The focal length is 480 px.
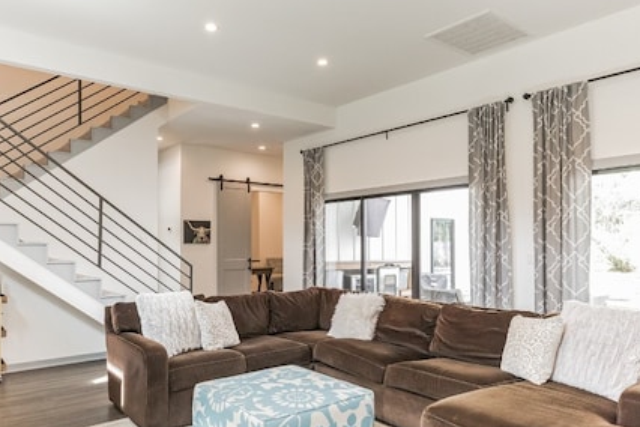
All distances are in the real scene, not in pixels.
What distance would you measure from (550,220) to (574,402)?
2.17 m

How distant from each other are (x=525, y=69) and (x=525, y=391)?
3.23 metres

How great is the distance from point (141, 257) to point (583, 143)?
5.02 meters

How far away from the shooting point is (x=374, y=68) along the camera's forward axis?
17.7 feet

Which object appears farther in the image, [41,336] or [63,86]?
[63,86]

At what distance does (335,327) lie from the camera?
176 inches

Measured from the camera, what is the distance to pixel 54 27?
415 centimetres

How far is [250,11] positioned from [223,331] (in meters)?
2.68

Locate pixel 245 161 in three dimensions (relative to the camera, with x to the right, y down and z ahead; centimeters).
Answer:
(-134, -91, 852)

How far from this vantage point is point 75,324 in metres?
5.26

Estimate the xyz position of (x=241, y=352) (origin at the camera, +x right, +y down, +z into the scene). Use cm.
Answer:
(-66, 115, 390)

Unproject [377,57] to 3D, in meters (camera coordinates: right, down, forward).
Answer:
(0.58, -1.60, 5.10)

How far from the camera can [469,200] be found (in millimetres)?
5203

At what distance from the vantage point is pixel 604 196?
443 cm

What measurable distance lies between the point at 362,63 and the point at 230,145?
3.32 metres

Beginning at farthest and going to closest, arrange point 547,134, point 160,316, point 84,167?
point 84,167 → point 547,134 → point 160,316

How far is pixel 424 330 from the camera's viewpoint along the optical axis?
13.3 feet

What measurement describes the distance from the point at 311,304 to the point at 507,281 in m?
1.94

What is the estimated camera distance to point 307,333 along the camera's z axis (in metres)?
4.75

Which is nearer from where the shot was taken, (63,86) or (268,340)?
(268,340)

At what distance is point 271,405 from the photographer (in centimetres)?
261

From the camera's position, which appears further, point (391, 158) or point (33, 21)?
point (391, 158)

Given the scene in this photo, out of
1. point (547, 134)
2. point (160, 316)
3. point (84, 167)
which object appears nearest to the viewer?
point (160, 316)
